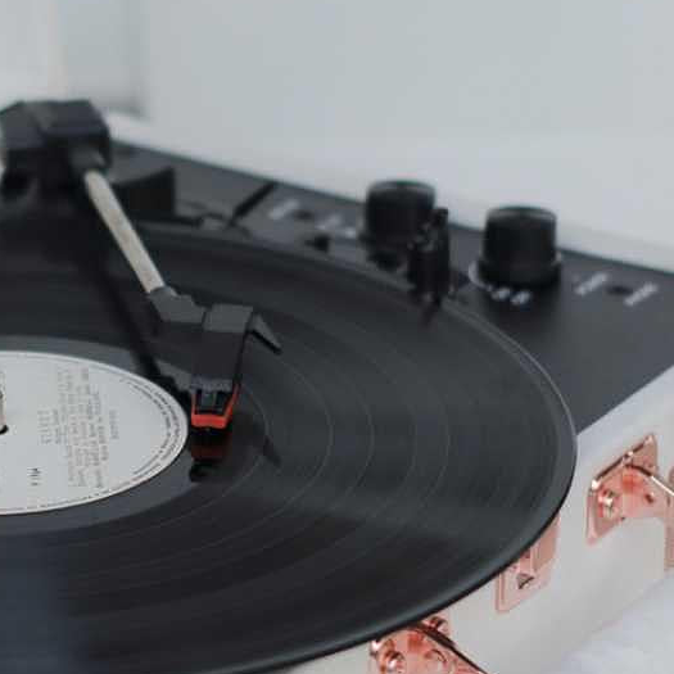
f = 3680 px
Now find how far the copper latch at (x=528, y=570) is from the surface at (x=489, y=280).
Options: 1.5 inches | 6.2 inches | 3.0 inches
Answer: 6.2 inches
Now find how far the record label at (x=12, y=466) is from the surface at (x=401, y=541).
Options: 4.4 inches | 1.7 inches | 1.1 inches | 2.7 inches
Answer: 4.4 inches
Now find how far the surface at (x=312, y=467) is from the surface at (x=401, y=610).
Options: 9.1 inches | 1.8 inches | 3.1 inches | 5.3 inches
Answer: 3.1 inches
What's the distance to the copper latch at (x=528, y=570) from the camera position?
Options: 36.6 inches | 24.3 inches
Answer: 36.6 inches
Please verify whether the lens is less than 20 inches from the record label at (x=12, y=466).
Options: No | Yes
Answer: No
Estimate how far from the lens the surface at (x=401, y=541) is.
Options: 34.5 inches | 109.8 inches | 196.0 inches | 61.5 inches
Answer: 34.5 inches
